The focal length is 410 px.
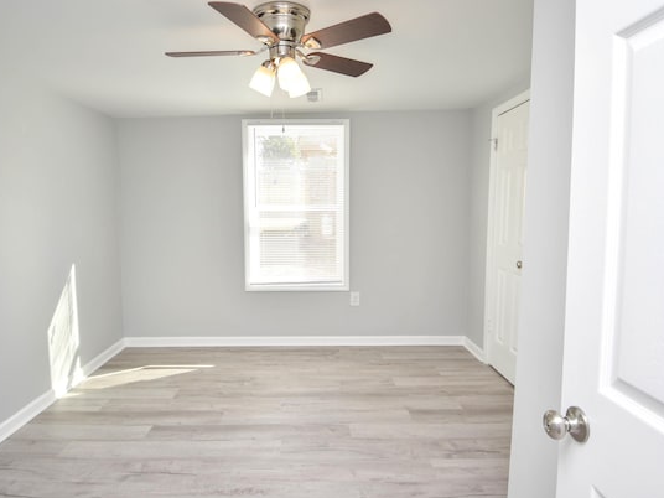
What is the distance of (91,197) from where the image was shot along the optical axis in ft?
10.8

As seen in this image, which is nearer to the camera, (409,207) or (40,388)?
(40,388)

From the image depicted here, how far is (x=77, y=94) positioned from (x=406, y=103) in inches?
101

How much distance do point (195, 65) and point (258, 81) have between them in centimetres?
73

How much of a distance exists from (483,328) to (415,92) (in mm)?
2046

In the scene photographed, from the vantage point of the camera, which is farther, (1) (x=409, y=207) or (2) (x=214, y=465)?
(1) (x=409, y=207)

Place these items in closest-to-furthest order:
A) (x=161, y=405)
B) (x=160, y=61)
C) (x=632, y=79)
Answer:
(x=632, y=79) → (x=160, y=61) → (x=161, y=405)

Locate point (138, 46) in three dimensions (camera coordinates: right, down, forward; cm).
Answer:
(-101, -105, 208)

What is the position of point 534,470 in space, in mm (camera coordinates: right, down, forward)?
(642, 701, 1329)

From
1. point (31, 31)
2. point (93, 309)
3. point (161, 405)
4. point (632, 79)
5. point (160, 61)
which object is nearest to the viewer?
point (632, 79)

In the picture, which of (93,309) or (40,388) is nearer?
(40,388)

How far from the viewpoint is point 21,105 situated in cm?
249

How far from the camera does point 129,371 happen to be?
3.36m

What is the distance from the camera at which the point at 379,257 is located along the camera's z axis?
3.90 m

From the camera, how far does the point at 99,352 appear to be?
346 cm

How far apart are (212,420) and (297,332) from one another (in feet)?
4.81

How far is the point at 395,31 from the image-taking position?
1.98m

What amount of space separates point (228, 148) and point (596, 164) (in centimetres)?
344

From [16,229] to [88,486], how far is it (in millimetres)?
1559

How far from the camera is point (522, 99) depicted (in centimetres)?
283

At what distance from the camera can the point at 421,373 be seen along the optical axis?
3329 mm

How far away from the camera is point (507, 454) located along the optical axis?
2249 mm

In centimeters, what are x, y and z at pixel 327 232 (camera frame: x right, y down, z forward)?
(-4, -16, 386)
